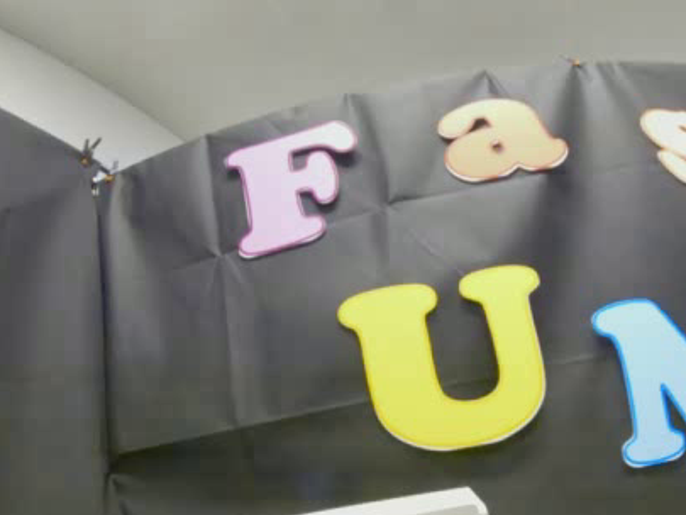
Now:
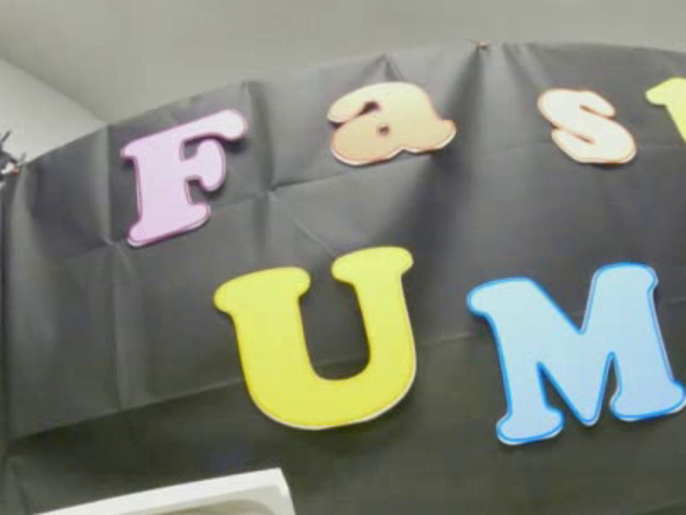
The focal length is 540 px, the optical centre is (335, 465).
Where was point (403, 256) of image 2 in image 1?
[530, 276]
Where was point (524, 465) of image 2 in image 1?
[648, 487]
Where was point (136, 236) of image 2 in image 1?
[247, 248]
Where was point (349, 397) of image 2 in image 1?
[480, 418]
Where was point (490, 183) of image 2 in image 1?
[604, 203]
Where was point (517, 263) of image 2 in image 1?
[637, 284]
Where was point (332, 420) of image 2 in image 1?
[462, 442]
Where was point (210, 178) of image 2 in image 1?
[323, 191]
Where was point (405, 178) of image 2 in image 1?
[523, 196]
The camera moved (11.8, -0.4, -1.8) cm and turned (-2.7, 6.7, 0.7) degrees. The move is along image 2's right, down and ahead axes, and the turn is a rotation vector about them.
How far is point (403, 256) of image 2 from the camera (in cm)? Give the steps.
Match in image 1: (530, 276)
Lens distortion: too large to triangulate
Depth by eye: about 90.6 cm
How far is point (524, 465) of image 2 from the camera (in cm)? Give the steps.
Match in image 1: (648, 487)
Lens distortion: too large to triangulate
Depth by eye: about 90.6 cm
